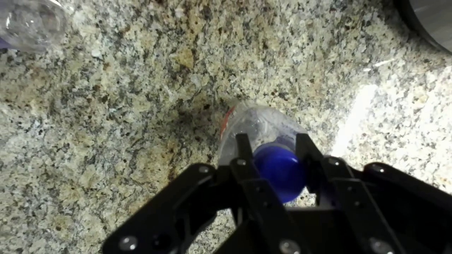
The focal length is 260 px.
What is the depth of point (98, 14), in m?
0.291
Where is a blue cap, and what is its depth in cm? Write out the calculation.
Position in the image: (280, 168)
Edge pixels: (261, 145), (300, 193)
Apparent span = √((300 − 261)² + (193 − 145)²) = 62 px
Physical span ≈ 3.5 cm
Depth = focal length × physical span / apparent span = 260 × 3.5 / 62 = 14.7 cm
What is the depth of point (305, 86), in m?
0.319
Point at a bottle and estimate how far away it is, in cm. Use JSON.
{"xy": [253, 119], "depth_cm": 19.1}
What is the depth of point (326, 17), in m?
0.306
